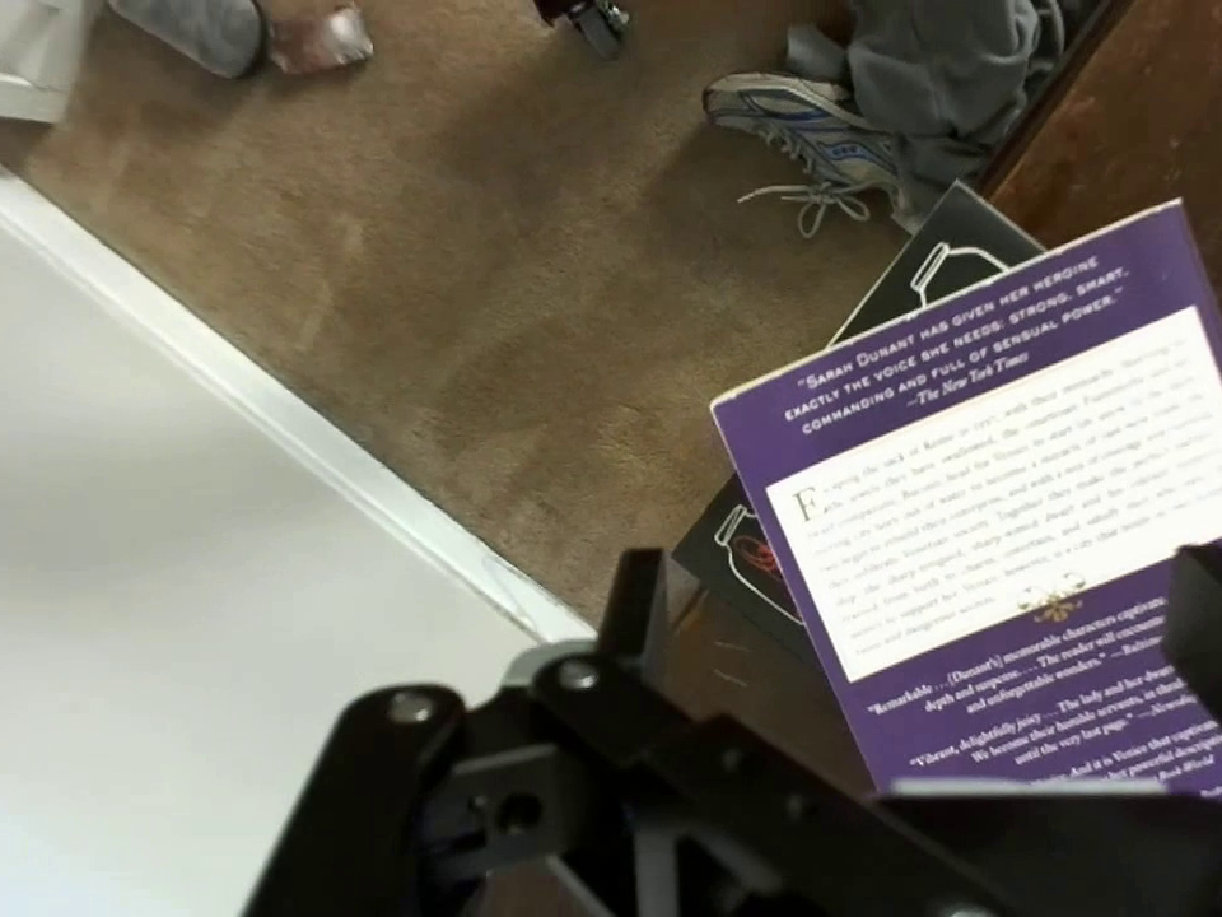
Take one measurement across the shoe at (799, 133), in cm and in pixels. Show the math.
True size: about 17.3 cm
Edges: (784, 73), (823, 220)
Size in the image = sqrt((823 - 784)^2 + (220 - 73)^2) = 152 px
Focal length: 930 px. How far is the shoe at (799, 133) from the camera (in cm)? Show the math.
Distance from the camera = focal length * true size / size in the image = 930 * 17.3 / 152 = 105.8 cm
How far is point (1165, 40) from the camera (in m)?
0.28
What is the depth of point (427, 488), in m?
1.24
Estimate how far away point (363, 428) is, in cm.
123.7
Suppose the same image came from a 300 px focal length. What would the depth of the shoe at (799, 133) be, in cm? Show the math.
Distance from the camera = focal length * true size / size in the image = 300 * 17.3 / 152 = 34.1 cm
